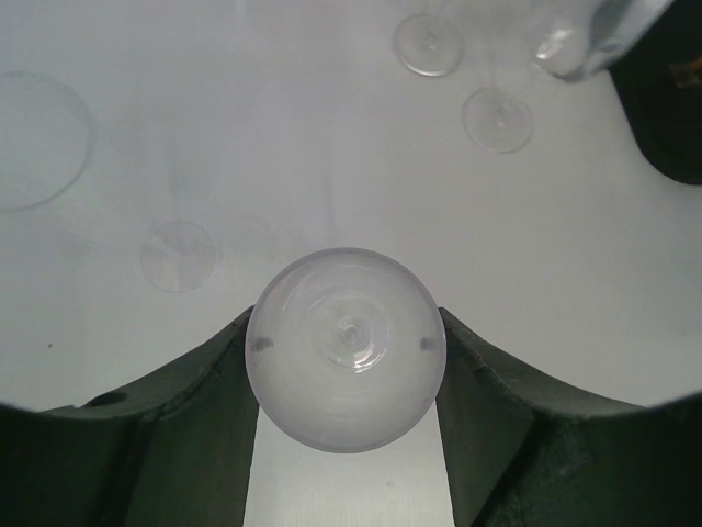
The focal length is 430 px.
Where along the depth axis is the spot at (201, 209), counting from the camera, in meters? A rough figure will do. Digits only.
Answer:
0.36
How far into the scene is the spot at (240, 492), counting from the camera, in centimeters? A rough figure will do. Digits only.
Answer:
11
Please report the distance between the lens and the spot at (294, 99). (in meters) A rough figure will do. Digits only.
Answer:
0.39
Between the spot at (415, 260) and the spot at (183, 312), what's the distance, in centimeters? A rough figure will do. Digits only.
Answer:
20
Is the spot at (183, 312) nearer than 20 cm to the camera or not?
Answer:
Nope
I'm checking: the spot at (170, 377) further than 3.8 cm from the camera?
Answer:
Yep
